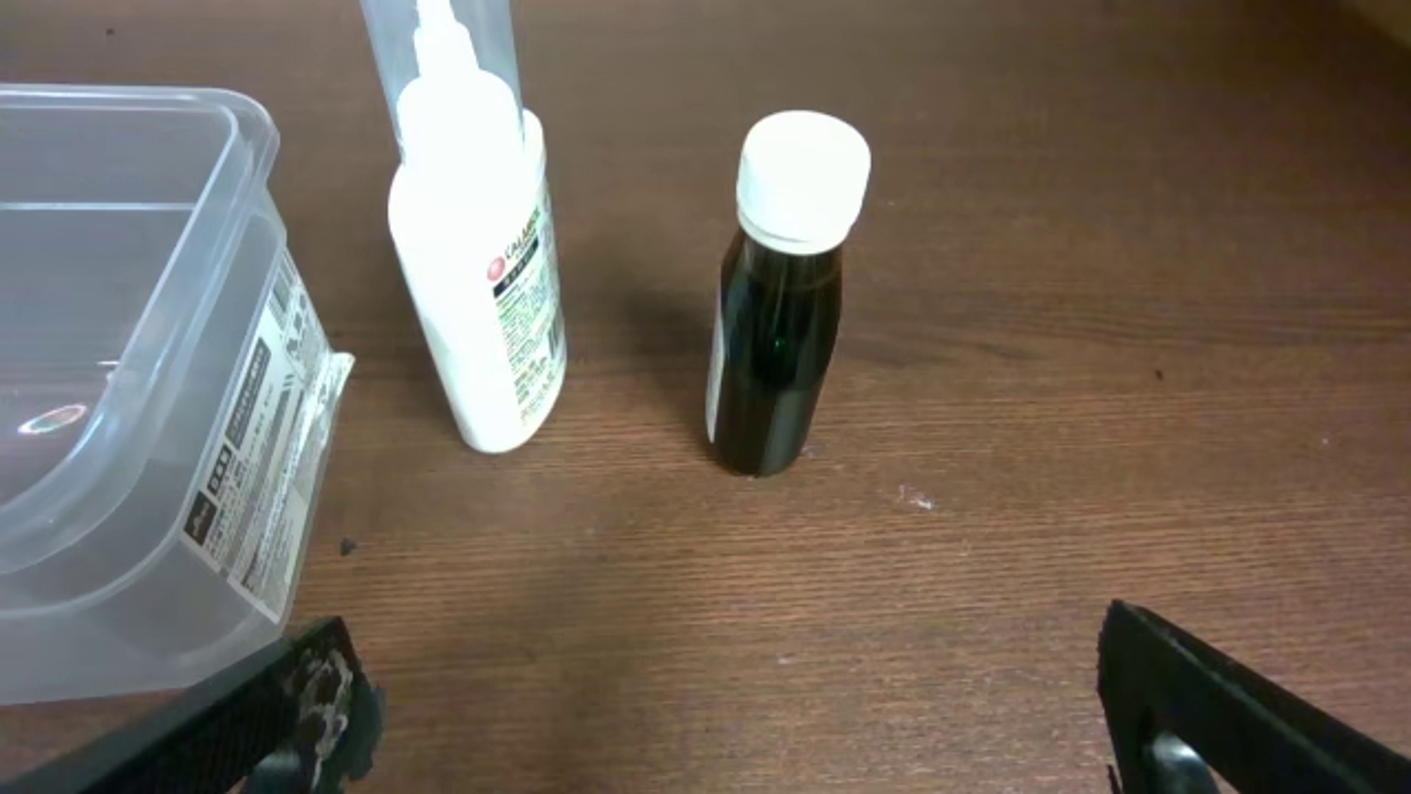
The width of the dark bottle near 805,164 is 32 mm.
